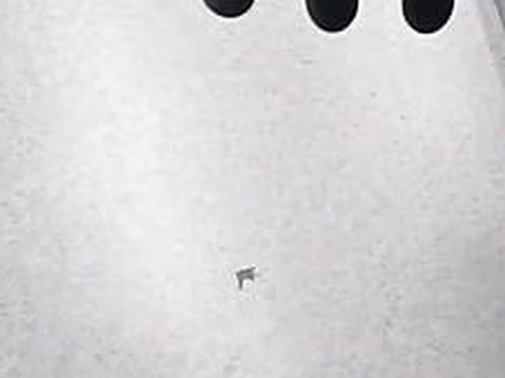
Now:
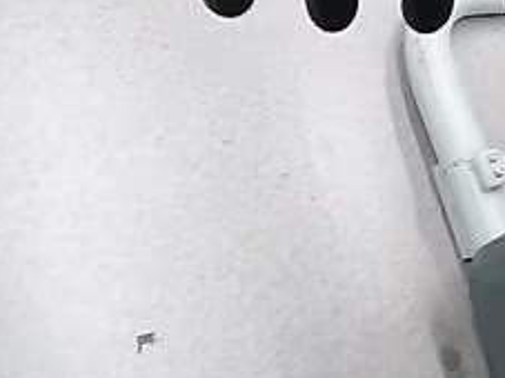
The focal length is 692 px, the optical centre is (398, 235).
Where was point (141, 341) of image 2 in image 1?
[241, 277]
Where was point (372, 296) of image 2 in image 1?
[474, 218]
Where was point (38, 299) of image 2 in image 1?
[133, 237]
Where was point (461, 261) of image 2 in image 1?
out of view
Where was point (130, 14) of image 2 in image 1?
out of view
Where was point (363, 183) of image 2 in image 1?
[455, 96]
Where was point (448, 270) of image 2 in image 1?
out of view
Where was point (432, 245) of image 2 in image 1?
out of view
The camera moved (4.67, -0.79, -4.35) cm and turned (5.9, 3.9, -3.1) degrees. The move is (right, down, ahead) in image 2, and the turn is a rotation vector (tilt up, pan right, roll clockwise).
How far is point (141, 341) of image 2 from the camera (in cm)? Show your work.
Match in image 1: (241, 277)
Lens distortion: small
Corrected for the turn = (241, 277) rotated by (-5.9, -3.9, 3.1) degrees = (184, 340)
Shift in x = 184 - 141 = 43 px
Pixels from centre = 184 - 398 = -214 px
Depth = (focal length * move right - pixels from centre * move ahead) / shift = (692 * 4.67 - (-214) * (-4.35)) / 43 = (3231.64 - 930.9) / 43 = 2300.74 / 43 = 53.5 cm
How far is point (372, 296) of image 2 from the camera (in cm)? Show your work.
Match in image 1: (474, 218)
Lens distortion: small
Corrected for the turn = (474, 218) rotated by (-5.9, -3.9, 3.1) degrees = (426, 292)
Shift in x = 426 - 372 = 54 px
Pixels from centre = 426 - 398 = 28 px
Depth = (focal length * move right - pixels from centre * move ahead) / shift = (692 * 4.67 - 28 * (-4.35)) / 54 = (3231.64 - (-121.8)) / 54 = 3353.44 / 54 = 62.1 cm
